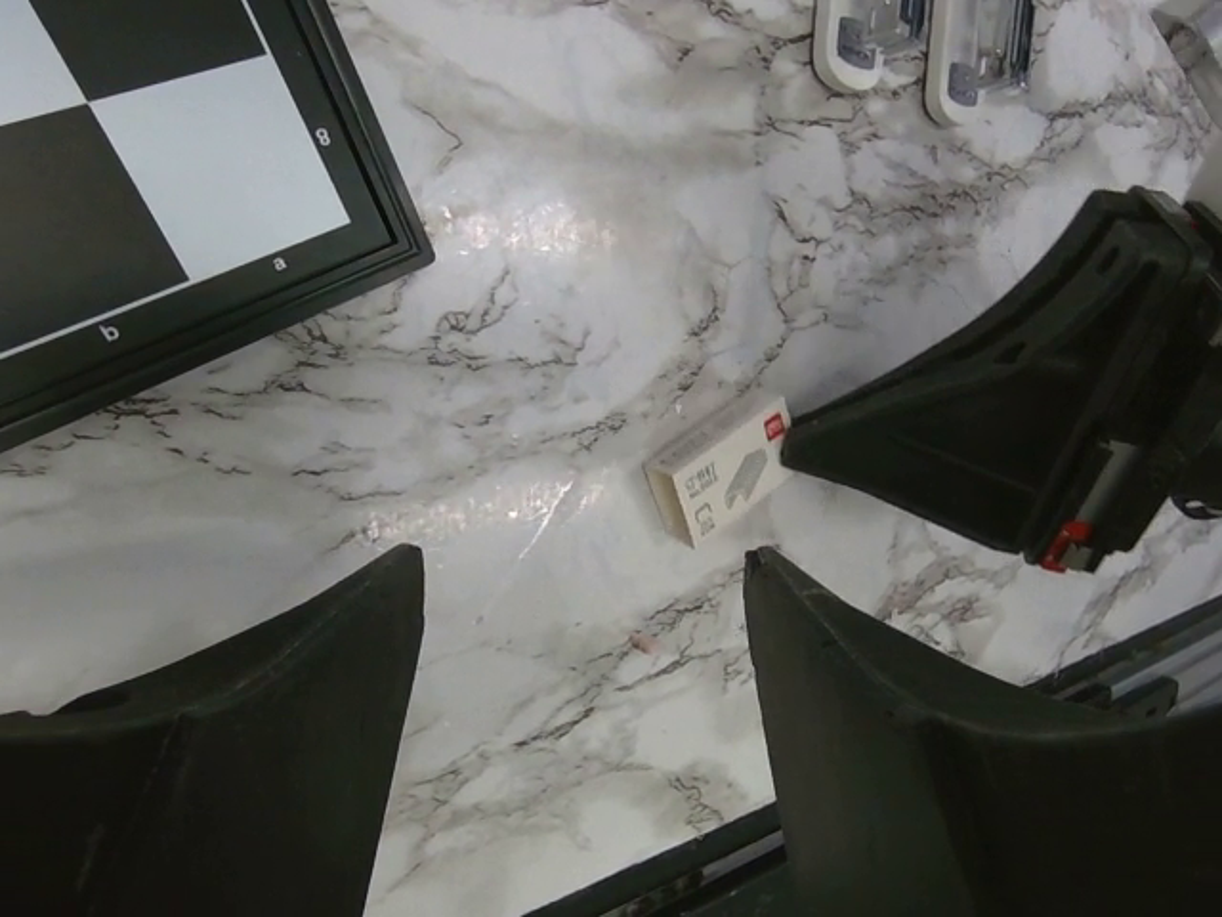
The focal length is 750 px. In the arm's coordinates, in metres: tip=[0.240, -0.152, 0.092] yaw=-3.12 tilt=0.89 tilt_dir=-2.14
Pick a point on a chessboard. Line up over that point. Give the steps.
Chessboard: pixel (193, 186)
Going straight down, the gripper lands at: (437, 493)
Error right in the picture ≈ -0.057 m
Error up in the picture ≈ 0.075 m
Picture right, in the arm's axes = (cos(yaw), sin(yaw)) = (cos(-3.12), sin(-3.12)) = (-1.000, -0.022)
Picture up, in the arm's axes = (-sin(yaw), cos(yaw)) = (0.022, -1.000)
Move = error right · picture right + error up · picture up = -0.057 · (-1.000, -0.022) + 0.075 · (0.022, -1.000) = (0.059, -0.074) m
New position = tip + move = (0.240, -0.152) + (0.059, -0.074) = (0.299, -0.226) m
Distance to move = √(0.059² + (-0.074)²) = 0.095 m
Already lined up (within 0.02 m)? 0.095 ≥ 0.02, so no
